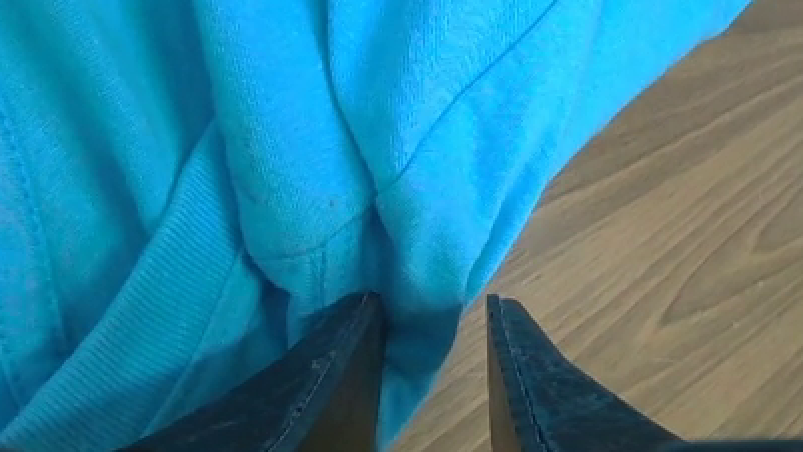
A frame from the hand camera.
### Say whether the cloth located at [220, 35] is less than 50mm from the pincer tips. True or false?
false

